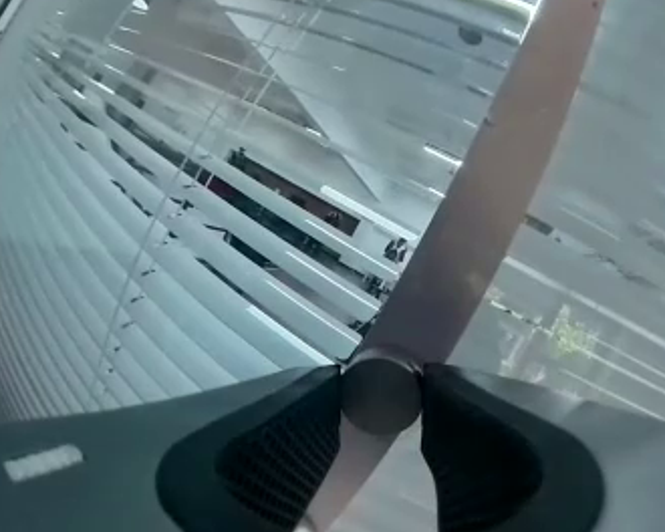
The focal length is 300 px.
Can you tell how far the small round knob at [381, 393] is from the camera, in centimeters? 10.4
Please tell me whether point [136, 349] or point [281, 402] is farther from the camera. point [136, 349]
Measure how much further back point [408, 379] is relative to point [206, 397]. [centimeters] 2.3
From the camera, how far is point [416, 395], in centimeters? 10.1
